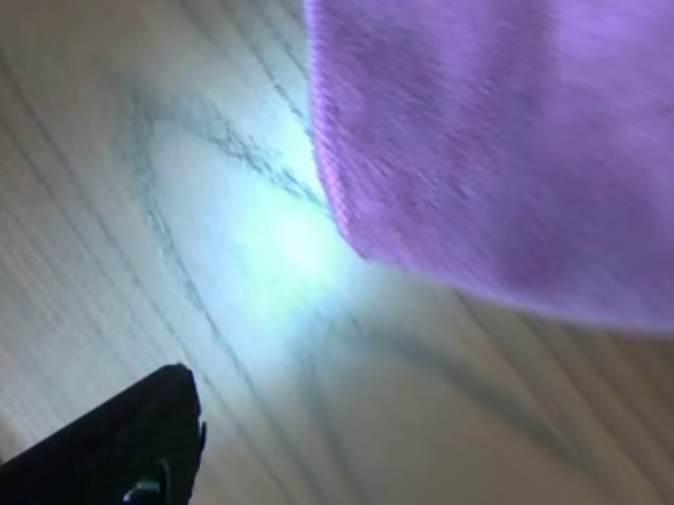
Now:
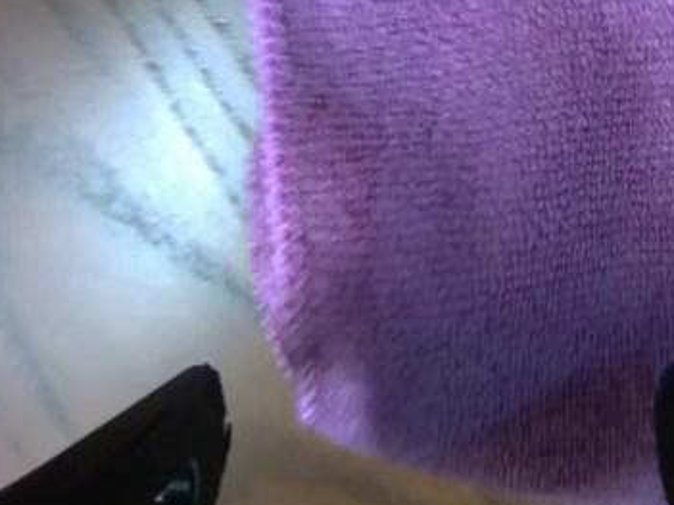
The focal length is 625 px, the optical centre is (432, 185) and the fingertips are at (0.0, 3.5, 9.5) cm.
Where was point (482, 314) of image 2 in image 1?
[453, 153]
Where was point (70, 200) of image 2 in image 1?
[203, 145]
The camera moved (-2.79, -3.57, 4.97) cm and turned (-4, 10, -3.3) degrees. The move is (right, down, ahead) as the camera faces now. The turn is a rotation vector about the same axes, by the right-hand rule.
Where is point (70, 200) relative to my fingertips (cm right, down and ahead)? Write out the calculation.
Same point in image 1: (203, 145)
Lens distortion: small
Corrected for the turn = (203, 145) rotated by (4, -10, 3.3) degrees = (71, 78)
Shift in y = 78 − 200 = -122 px
Pixels from centre = 78 − 185 = -107 px
Depth = (focal length × move down − pixels from centre × move ahead) / shift = (625 × (-3.57) − (-107) × 4.97) / (-122) = (-2231.25 − (-531.79)) / (-122) = -1699.46 / (-122) = 13.9 cm
Right of the camera = (x − centre x) × depth / focal length = (70 − 432) × 13.9 / 625 = -8.1 cm
Down from the camera = (y − centre y) × depth / focal length = (200 − 185) × 13.9 / 625 = 0.3 cm
From the fingertips = (right, down, depth) − fingertips = (-8.1, 0.3, 13.9) − (0.0, 3.5, 9.5) = (-8.1, -3.2, 4.4) cm
If I closed now, would that point be between the fingertips? no
